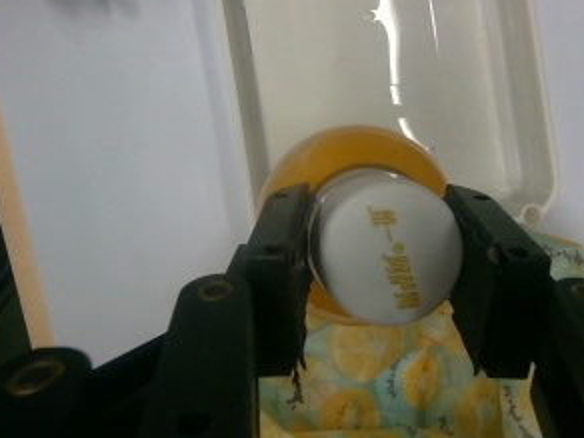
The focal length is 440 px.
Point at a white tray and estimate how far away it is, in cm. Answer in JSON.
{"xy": [391, 47], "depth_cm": 30.9}
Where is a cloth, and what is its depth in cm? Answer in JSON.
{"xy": [391, 387], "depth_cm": 31.4}
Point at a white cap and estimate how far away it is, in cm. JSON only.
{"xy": [385, 235], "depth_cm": 8.8}
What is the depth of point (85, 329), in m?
0.288
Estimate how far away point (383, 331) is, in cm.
23.2
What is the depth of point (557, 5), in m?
0.328
